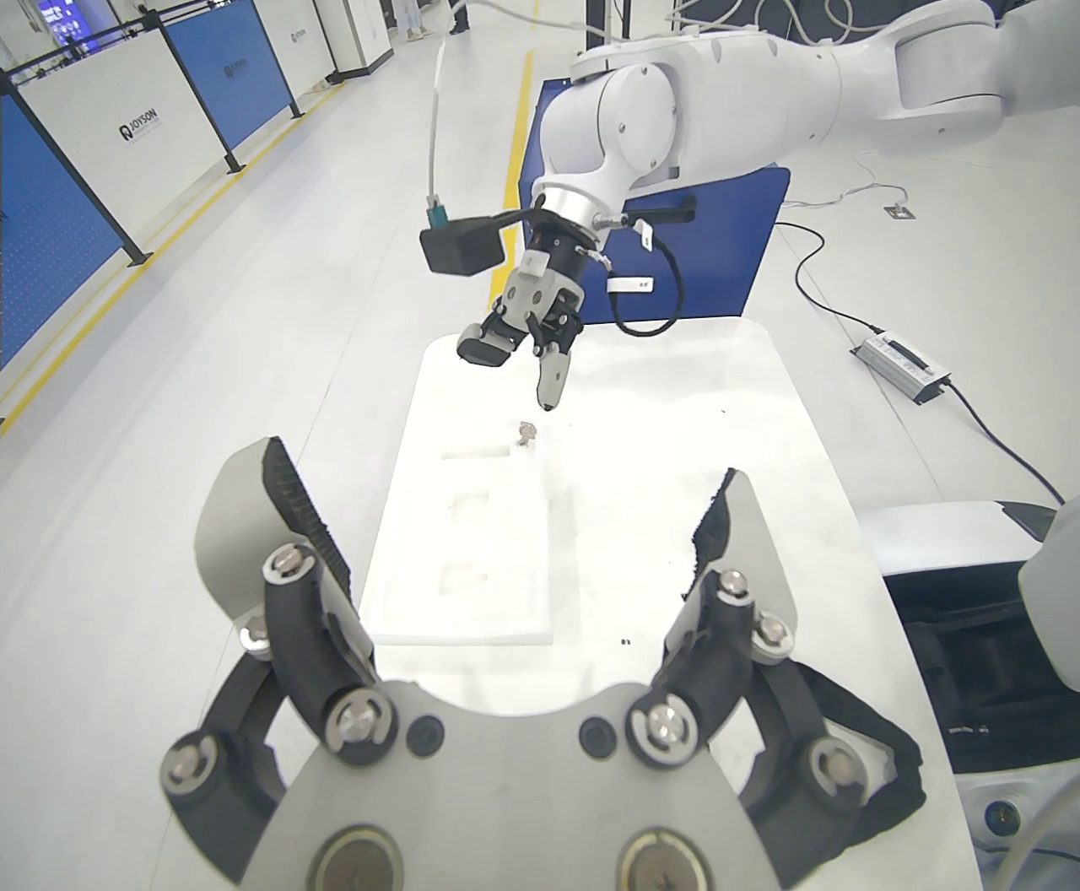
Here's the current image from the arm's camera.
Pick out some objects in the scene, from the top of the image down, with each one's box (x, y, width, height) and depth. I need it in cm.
1. blue partition panel: [167, 0, 123, 148]; 308.8 cm
2. white partition panel: [256, 0, 78, 97]; 399.0 cm
3. white partition panel: [20, 31, 204, 204]; 237.5 cm
4. blue partition panel: [519, 80, 271, 244]; 66.3 cm
5. silver power adapter: [851, 331, 98, 73]; 121.7 cm
6. white foam tray: [360, 420, 192, 225]; 49.1 cm

